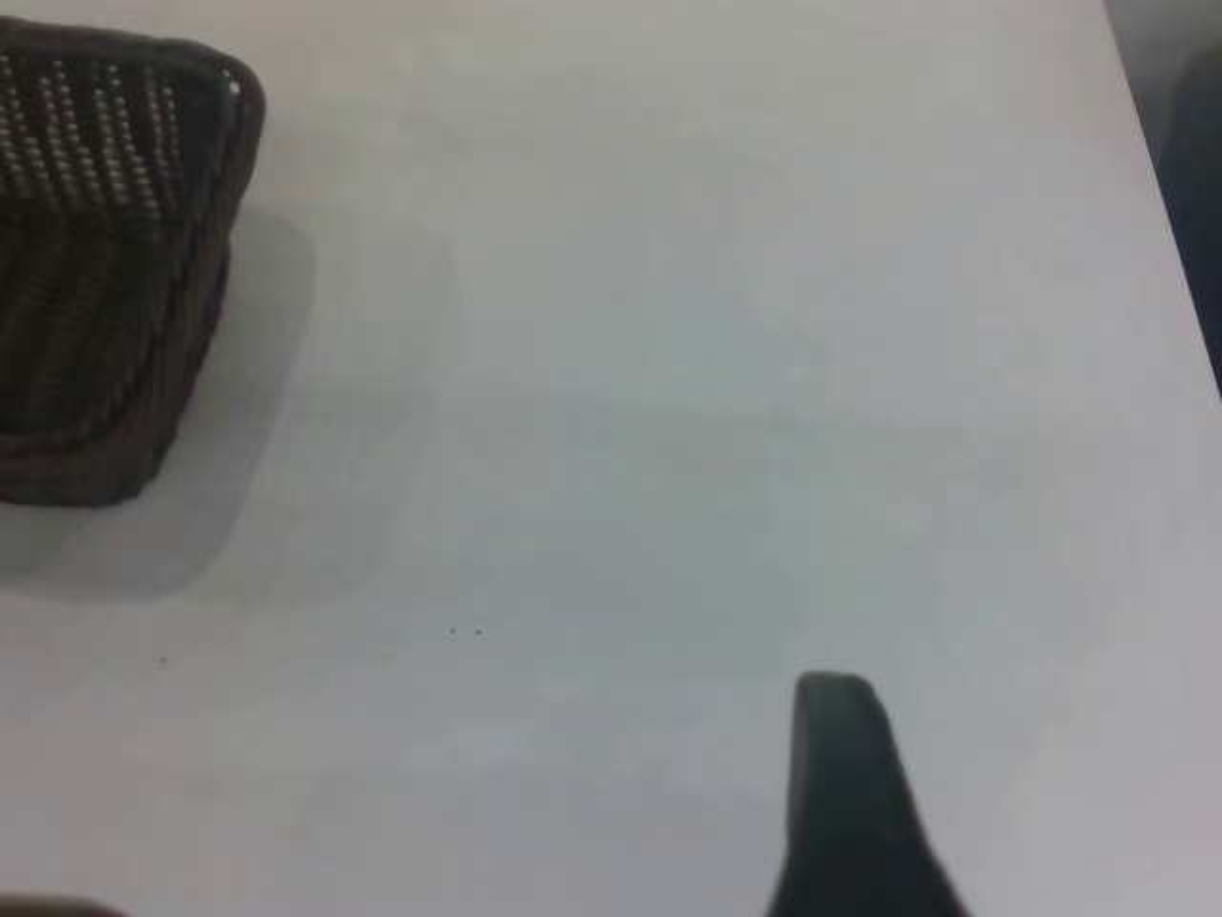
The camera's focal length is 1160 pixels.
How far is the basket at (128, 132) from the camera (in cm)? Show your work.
Physical size ~ 18.5 cm
Opposite edges: (132, 37), (132, 495)
Size in the image = 495 - 37 = 458 px
Depth = focal length * physical size / size in the image = 1160 * 18.5 / 458 = 46.9 cm
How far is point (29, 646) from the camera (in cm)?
44.6
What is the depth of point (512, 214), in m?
0.572
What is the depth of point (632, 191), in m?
0.583
